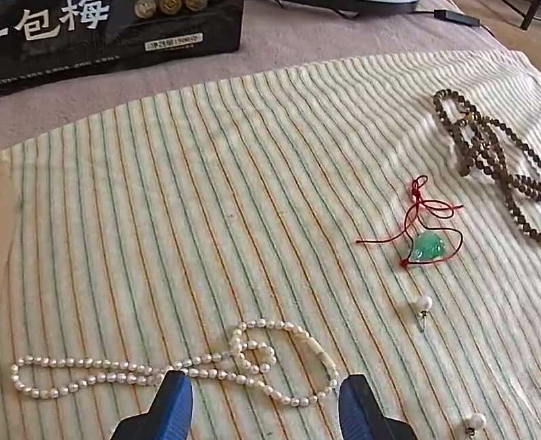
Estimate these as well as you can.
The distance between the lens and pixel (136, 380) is 7 inches.
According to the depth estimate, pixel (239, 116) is 11 inches from the camera.
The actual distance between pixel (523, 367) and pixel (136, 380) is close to 8 inches.
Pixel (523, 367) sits 7 inches from the camera.
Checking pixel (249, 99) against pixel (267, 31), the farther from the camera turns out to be pixel (267, 31).
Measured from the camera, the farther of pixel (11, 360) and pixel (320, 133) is pixel (320, 133).
